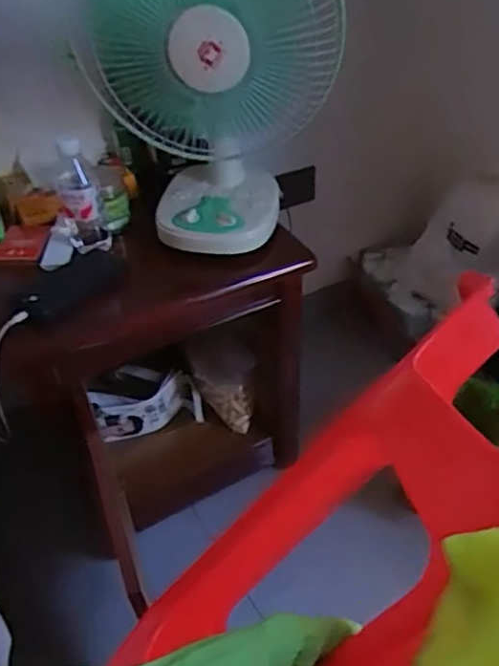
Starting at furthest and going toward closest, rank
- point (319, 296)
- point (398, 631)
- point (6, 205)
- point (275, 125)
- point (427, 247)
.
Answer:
point (319, 296) → point (427, 247) → point (6, 205) → point (275, 125) → point (398, 631)

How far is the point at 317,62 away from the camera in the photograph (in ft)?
2.530

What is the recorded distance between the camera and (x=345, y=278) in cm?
166.3

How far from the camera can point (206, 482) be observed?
1.238m

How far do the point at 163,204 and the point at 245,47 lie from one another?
309 mm

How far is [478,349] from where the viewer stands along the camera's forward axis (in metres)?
0.510

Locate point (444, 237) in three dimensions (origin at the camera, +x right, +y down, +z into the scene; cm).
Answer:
(47.1, -22.7, 138.4)

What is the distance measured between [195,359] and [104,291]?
0.329 meters

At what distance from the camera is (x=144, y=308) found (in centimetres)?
87.8

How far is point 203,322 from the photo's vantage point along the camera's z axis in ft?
2.882

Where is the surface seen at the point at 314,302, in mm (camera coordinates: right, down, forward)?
(187, -82, 1636)

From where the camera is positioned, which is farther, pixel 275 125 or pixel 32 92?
pixel 32 92

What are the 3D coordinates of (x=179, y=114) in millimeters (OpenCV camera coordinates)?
(-88, -289, 827)

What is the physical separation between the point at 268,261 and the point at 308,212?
61.9 centimetres

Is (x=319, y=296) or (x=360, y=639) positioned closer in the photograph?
(x=360, y=639)

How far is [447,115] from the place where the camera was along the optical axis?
1591mm

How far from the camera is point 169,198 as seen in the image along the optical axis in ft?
3.154

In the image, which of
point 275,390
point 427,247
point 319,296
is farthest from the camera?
point 319,296

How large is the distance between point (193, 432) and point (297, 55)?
2.580ft

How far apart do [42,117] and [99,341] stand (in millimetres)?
436

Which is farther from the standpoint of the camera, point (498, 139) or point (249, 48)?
point (498, 139)

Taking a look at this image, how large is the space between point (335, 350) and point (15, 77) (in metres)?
1.031

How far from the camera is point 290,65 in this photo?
0.766 m
